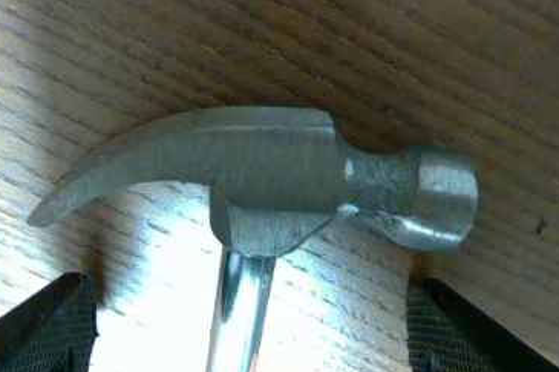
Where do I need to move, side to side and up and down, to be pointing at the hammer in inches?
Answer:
right: 0.3 inches; up: 1.3 inches
